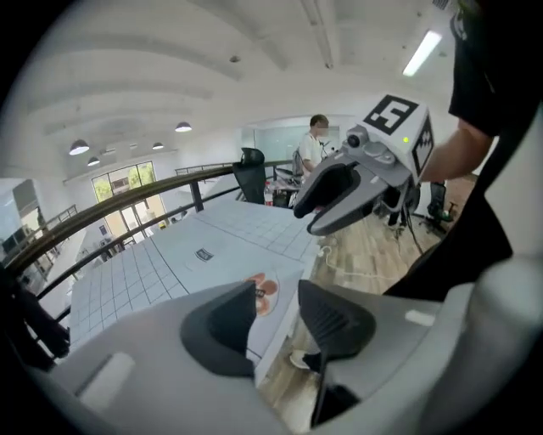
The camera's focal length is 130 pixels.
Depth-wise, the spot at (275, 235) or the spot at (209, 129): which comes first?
The spot at (275, 235)

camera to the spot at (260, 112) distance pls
299.1cm

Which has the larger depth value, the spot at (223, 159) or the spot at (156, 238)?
The spot at (223, 159)

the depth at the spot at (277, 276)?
37.2cm

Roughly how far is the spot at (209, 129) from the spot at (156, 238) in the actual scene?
468.0cm

